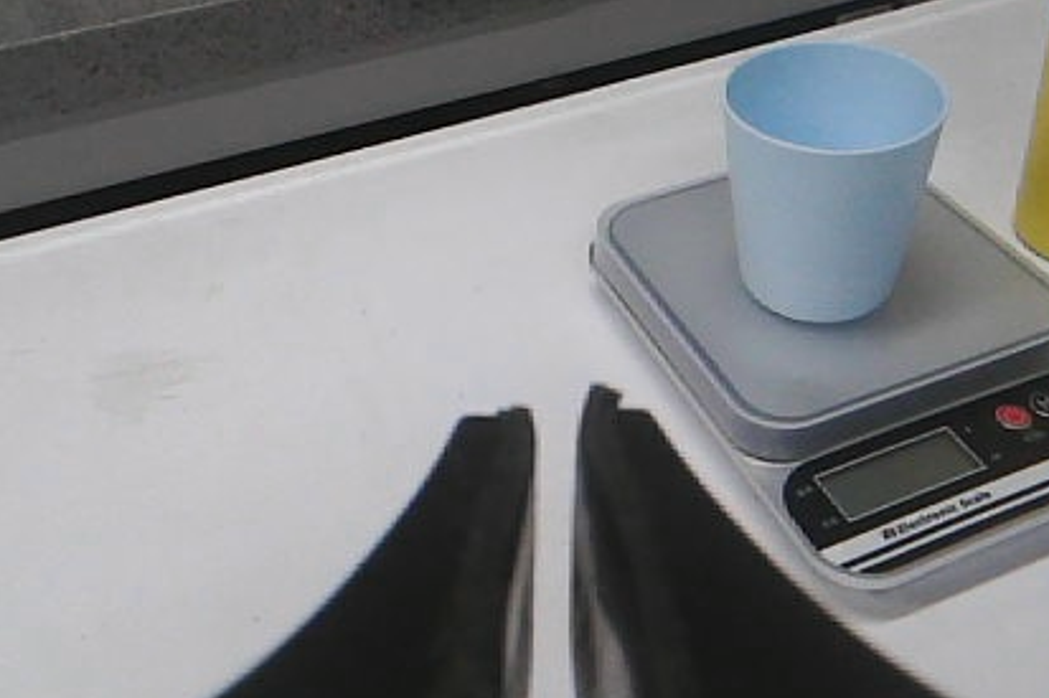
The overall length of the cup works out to 3.9in.
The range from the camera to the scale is 17.0in.
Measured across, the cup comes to 2.6in.
